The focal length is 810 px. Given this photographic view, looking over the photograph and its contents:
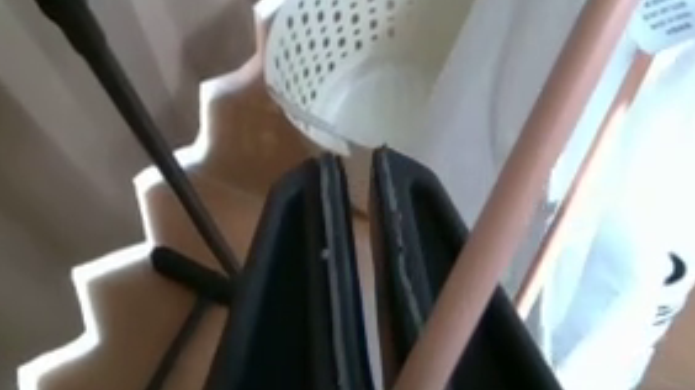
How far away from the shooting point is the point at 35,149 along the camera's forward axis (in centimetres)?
103.5

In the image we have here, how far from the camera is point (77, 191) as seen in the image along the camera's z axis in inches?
46.07

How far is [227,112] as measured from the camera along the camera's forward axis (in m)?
1.485

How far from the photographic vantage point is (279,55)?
1200 millimetres

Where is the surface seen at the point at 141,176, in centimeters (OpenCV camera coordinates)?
(-34.6, -3.2, 133.0)

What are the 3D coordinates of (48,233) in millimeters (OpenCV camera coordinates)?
(-443, 56, 1159)

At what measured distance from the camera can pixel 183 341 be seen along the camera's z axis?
1.288 m

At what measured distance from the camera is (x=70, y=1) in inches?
21.91

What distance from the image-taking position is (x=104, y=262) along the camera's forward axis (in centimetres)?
133.2

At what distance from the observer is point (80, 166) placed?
1.147m

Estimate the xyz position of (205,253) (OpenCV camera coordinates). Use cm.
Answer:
(-24.2, 9.8, 135.1)

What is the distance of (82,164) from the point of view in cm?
115.5
